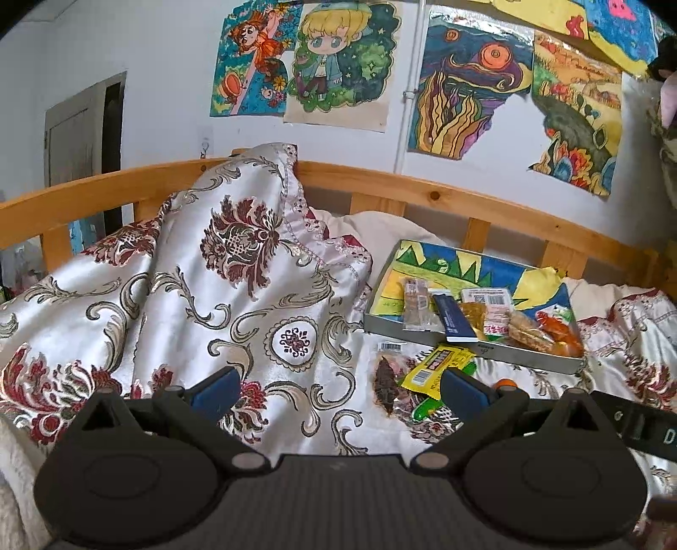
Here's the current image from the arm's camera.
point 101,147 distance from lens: 82.3 cm
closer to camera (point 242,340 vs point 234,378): point 234,378
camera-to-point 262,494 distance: 4.9 cm
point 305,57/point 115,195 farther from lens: point 305,57
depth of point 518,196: 61.9 cm
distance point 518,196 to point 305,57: 62.0 cm
